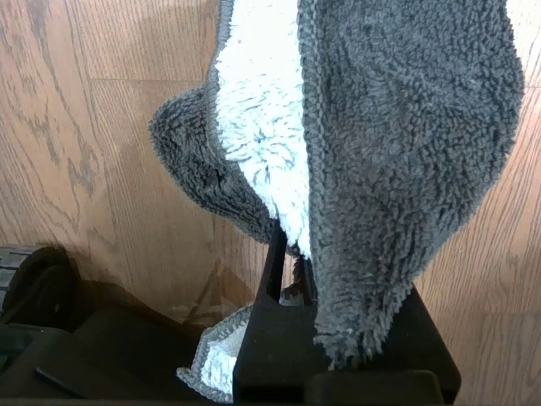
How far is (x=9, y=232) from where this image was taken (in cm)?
52.7

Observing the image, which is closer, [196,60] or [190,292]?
[196,60]

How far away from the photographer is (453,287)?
51.6 cm

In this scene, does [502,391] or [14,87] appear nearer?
[14,87]

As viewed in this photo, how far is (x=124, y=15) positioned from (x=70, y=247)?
1.001 feet

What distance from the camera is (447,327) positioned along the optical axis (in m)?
0.547

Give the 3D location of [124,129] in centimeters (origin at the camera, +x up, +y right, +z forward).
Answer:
(8.5, -16.9, 45.8)

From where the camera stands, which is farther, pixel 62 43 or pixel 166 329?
pixel 166 329

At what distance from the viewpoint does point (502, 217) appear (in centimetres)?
47.2

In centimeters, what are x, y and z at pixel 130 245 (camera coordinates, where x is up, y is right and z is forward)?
(-5.6, -18.3, 52.1)

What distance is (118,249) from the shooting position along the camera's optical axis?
0.525 meters

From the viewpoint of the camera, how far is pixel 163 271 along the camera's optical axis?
20.98 inches

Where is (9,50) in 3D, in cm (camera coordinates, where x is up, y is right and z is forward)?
(16.5, -28.2, 43.1)

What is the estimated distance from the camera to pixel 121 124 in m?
0.456

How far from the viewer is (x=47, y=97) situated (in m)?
0.449

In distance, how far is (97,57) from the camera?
427 mm

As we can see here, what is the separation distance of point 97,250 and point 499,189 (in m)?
0.524

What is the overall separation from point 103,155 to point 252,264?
22.9cm

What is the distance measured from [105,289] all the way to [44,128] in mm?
229

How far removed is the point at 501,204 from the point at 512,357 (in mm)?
276

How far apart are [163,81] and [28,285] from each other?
0.280 m
